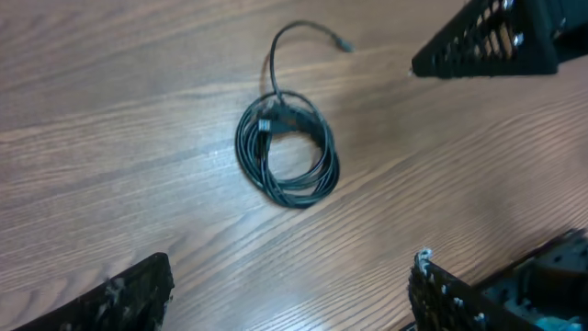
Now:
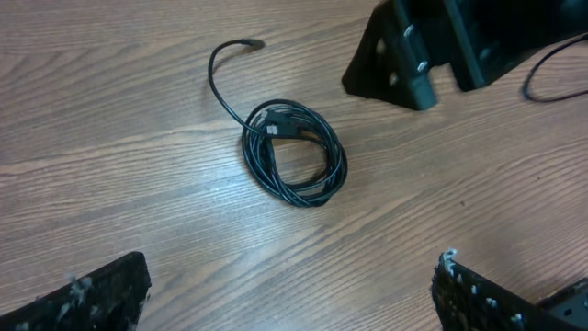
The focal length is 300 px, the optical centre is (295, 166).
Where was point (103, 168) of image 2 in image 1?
[98, 134]
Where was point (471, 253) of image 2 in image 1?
[467, 208]
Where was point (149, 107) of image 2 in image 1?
[141, 71]
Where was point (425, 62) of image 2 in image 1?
moved
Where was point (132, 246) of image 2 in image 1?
[133, 211]
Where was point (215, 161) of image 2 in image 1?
[213, 124]
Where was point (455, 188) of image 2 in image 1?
[449, 146]
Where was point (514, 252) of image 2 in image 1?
[507, 207]
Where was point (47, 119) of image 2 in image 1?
[35, 85]
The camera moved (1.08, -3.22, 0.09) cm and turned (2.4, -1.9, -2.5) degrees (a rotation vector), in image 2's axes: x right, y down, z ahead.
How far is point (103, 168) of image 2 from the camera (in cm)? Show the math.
Match in image 1: (98, 134)
Lens distortion: small
Corrected for the turn = (98, 134) rotated by (-2.4, 1.9, 2.5) degrees = (114, 139)
Shift in y = 139 - 168 = -29 px
Pixels from centre = 139 - 166 = -27 px
Depth = (focal length * move down - pixels from centre * move ahead) / shift = (300 * (-3.22) - (-27) * 0.09) / (-29) = (-966 - (-2.43)) / (-29) = -963.57 / (-29) = 33.2 cm
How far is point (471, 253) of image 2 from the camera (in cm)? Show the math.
Match in image 1: (467, 208)
Lens distortion: small
Corrected for the turn = (467, 208) rotated by (-2.4, 1.9, 2.5) degrees = (479, 230)
Shift in y = 230 - 253 = -23 px
Pixels from centre = 230 - 166 = 64 px
Depth = (focal length * move down - pixels from centre * move ahead) / shift = (300 * (-3.22) - 64 * 0.09) / (-23) = (-966 - 5.76) / (-23) = -971.76 / (-23) = 42.3 cm
